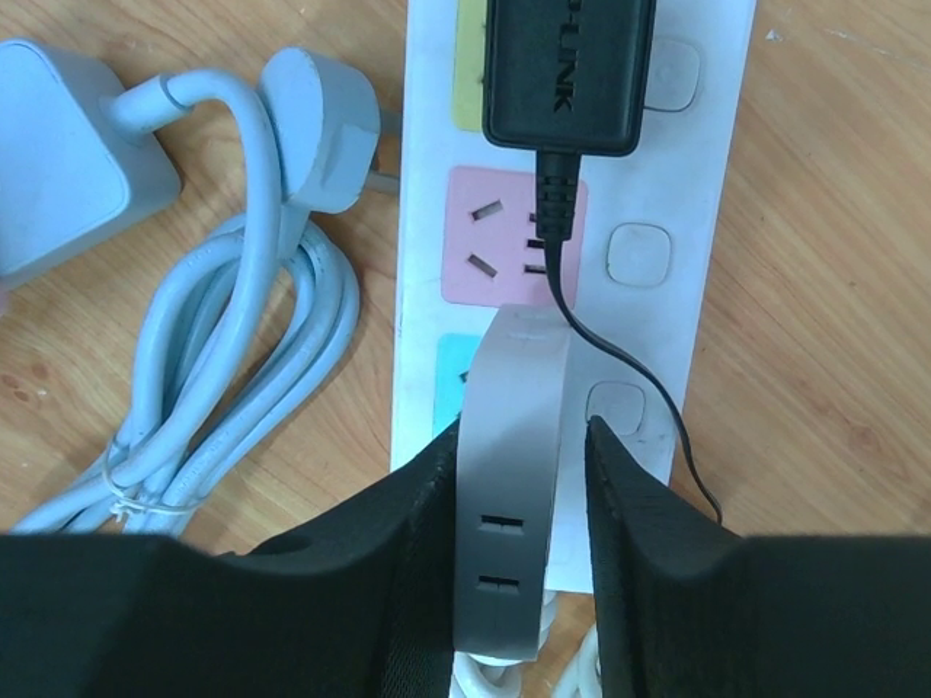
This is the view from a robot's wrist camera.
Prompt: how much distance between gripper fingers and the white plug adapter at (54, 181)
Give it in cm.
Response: Close to 13 cm.

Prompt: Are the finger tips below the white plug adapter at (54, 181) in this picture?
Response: Yes.

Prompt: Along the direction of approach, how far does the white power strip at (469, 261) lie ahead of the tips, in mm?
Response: The white power strip at (469, 261) is 36 mm ahead.

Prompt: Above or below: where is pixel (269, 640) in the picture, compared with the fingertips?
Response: In the picture, pixel (269, 640) is below the fingertips.

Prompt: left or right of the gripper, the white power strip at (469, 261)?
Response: The answer is left.

